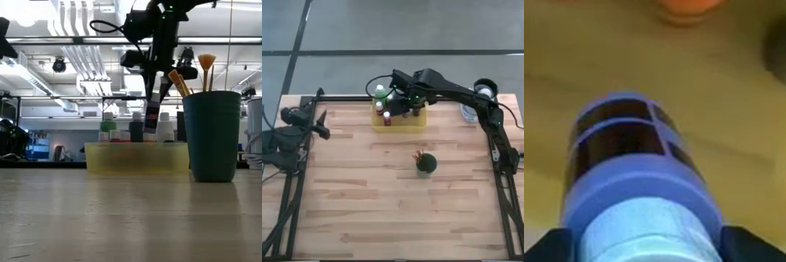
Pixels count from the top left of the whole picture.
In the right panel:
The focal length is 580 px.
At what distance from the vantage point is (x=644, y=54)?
27.4cm

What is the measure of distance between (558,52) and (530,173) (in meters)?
0.059

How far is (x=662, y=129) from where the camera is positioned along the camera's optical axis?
140 mm

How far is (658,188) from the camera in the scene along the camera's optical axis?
0.108m

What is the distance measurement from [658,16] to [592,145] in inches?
6.04

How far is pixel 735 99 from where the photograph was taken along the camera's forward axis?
27.5 cm

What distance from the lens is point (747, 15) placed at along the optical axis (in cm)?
27.2

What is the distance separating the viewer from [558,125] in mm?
276

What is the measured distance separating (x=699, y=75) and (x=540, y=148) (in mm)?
82

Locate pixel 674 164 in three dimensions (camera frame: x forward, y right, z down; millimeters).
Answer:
(117, 4, 7)

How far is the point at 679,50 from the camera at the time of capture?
274 millimetres

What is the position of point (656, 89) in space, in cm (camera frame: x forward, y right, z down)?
(27.5, 0.0, -1.9)

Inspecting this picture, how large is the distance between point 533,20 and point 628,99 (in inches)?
5.02

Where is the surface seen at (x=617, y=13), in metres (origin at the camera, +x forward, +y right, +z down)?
(0.272, -0.018, -0.054)

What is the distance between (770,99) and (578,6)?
0.099 meters

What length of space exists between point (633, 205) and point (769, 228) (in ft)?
0.621

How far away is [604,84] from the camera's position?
10.80 inches

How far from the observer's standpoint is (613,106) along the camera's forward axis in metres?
0.155
